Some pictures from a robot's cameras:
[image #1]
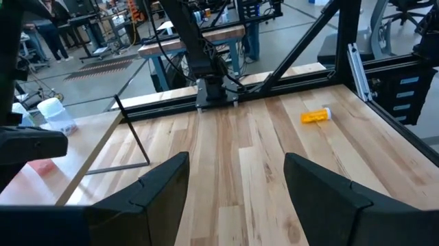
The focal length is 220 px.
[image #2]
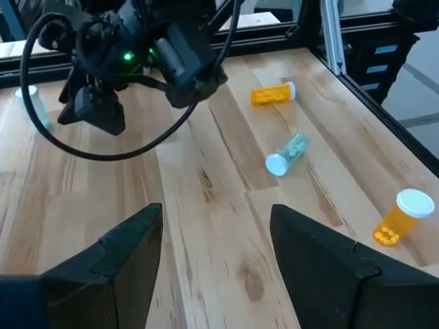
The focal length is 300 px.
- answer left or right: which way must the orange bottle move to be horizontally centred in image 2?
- Left
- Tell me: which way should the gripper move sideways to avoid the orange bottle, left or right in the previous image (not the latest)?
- Left
